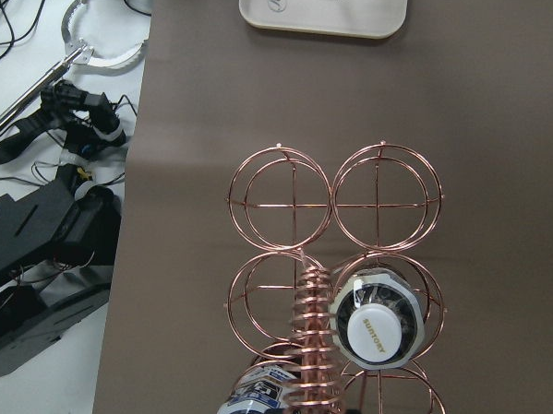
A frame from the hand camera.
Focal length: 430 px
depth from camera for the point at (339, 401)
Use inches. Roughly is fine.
11 in.
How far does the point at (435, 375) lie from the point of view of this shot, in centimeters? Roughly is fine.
50 cm.
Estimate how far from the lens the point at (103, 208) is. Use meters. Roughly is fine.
0.59 m.
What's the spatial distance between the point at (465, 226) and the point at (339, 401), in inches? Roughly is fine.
13 in.
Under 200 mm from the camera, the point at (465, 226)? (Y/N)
N.
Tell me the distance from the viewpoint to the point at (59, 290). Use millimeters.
645 mm.
